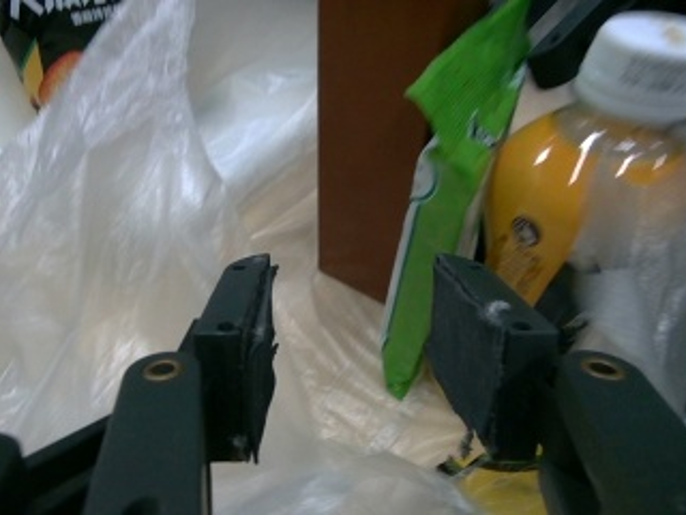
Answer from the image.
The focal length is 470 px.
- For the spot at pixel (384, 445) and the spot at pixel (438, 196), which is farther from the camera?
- The spot at pixel (384, 445)
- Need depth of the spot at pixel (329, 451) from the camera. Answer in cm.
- 21.0 centimetres
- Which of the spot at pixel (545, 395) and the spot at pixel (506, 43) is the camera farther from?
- The spot at pixel (506, 43)
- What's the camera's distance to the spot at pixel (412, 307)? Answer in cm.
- 19.4 centimetres
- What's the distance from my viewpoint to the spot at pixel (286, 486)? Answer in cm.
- 19.7 centimetres
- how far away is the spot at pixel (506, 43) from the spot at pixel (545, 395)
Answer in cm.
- 13.8 centimetres
